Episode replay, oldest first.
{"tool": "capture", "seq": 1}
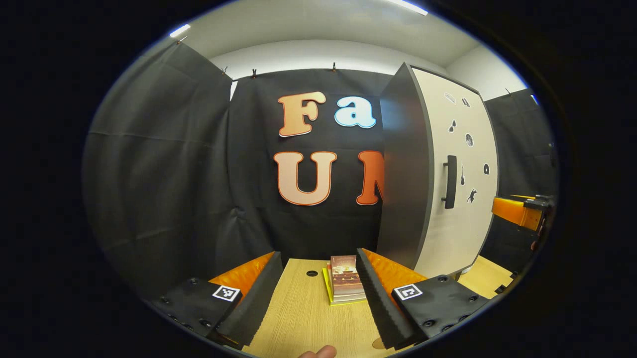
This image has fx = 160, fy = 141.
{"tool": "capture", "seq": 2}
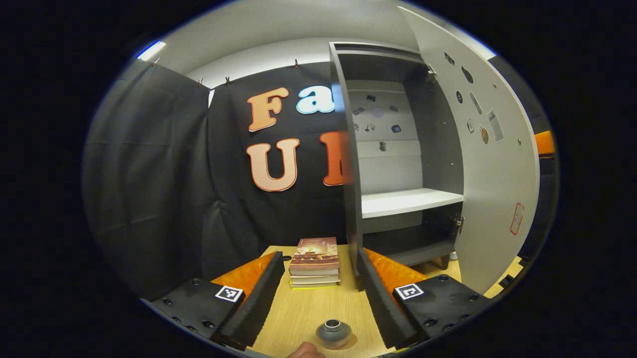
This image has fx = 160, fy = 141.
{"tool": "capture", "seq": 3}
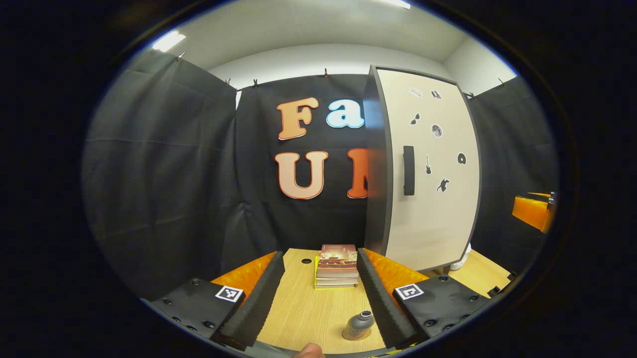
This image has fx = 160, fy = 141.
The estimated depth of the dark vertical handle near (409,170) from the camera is 35.6 cm.
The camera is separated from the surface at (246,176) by 95.6 cm.
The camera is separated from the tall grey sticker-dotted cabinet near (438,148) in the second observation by 46.4 cm.
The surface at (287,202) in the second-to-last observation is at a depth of 85.6 cm.
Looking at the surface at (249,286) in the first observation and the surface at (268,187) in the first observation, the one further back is the surface at (268,187) in the first observation.
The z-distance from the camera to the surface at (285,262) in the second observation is 66.3 cm.
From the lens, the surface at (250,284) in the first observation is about 8.0 cm away.
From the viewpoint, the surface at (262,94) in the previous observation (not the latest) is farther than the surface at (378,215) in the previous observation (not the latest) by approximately 50.8 cm.
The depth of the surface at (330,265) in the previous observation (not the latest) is 45.4 cm.
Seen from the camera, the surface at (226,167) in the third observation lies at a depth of 87.1 cm.
